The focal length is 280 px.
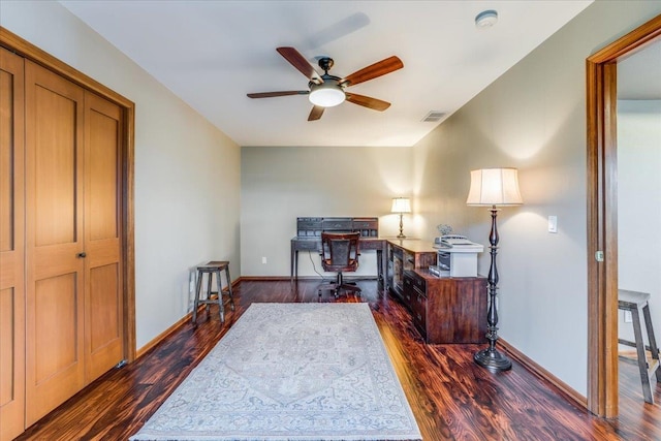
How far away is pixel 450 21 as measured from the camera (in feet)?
6.09

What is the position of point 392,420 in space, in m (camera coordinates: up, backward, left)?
(-1.14, -1.61, -0.36)

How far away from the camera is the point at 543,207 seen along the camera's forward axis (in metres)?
2.11

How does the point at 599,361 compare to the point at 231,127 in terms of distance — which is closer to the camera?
the point at 599,361

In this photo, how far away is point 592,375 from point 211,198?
4156mm

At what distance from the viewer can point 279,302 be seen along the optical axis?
3928mm

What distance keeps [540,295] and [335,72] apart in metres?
2.47

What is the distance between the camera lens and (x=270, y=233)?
207 inches

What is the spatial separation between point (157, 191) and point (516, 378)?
3.40m

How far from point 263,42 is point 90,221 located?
1.79m

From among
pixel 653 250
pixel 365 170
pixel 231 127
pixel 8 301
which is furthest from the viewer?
pixel 365 170

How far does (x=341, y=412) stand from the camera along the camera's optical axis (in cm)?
168

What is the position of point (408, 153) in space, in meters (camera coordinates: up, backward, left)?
(1.25, -5.26, -1.45)

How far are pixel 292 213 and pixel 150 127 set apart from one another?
2.92m

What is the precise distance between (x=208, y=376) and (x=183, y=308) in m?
1.32

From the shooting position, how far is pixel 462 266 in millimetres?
2697

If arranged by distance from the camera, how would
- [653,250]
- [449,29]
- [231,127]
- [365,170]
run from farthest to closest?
1. [365,170]
2. [231,127]
3. [653,250]
4. [449,29]

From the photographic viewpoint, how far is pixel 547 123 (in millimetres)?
2070

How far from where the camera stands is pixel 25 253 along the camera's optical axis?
5.15 ft

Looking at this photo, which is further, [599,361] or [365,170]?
[365,170]

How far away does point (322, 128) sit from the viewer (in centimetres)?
413

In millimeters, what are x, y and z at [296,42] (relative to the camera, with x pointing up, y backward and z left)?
(1304, -2080, 246)

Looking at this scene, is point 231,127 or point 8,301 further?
point 231,127
